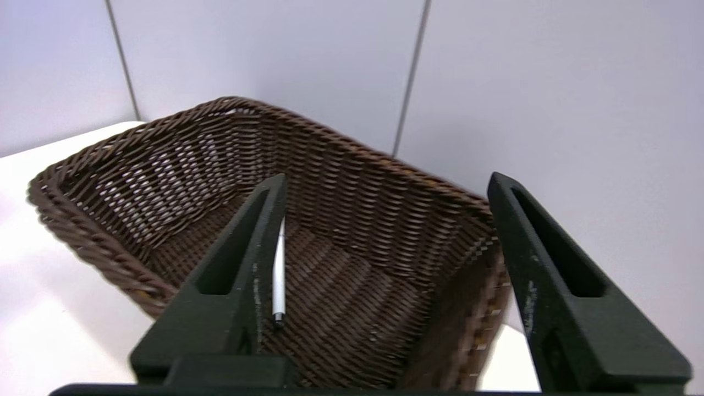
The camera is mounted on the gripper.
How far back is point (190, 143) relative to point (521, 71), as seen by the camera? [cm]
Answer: 11.3 cm
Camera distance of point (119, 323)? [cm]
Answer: 27.5 cm
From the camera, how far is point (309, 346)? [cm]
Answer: 27.0 cm
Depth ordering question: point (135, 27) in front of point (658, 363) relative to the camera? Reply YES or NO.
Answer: NO
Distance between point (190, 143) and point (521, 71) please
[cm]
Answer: 30.1 cm
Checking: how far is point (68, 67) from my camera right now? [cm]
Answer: 48.1 cm
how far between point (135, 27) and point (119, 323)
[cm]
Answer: 40.7 cm
